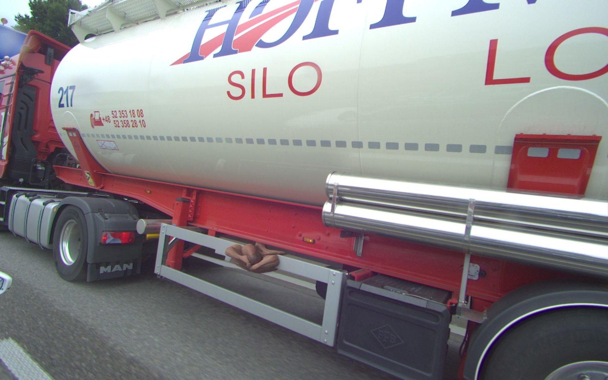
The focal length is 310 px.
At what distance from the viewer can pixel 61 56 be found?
486 cm

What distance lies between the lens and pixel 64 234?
14.0 feet

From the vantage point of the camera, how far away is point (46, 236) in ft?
15.0

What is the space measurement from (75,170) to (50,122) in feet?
2.98

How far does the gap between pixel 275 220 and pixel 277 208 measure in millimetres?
123

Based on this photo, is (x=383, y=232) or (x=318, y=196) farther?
(x=318, y=196)

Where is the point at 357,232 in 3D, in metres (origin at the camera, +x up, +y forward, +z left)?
(-0.27, 2.62, -0.44)

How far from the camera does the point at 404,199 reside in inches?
91.5

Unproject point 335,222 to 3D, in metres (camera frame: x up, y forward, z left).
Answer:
(-0.21, 2.76, -0.27)

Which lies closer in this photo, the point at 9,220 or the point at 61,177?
the point at 9,220

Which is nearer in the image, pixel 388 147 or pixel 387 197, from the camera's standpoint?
pixel 388 147

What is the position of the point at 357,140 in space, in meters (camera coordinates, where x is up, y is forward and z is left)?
(0.40, 2.25, -0.37)

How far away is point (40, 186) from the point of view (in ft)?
18.2

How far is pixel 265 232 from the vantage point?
3152mm

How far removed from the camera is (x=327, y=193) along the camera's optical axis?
273 centimetres

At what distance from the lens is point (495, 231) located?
3.36 metres

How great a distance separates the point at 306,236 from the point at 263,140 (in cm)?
92

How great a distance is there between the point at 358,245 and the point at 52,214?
4457 mm

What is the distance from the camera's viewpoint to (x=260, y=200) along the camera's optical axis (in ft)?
10.4

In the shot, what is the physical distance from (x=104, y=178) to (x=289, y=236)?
3.53 metres

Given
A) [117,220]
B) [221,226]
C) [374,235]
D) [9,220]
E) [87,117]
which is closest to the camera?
[374,235]

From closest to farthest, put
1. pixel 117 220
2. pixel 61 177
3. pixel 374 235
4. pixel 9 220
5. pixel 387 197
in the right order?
pixel 387 197 < pixel 374 235 < pixel 117 220 < pixel 9 220 < pixel 61 177

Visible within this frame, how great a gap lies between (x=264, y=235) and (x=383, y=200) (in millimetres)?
1288
